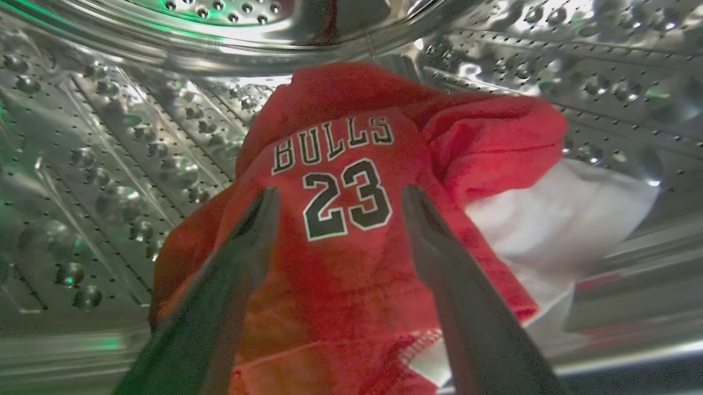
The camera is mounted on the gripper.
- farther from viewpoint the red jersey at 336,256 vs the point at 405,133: The point at 405,133.
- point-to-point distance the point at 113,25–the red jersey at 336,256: 10.2 in.
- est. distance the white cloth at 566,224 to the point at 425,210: 3.1 in.
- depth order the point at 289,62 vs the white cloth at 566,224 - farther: The point at 289,62.
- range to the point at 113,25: 8.9 in.
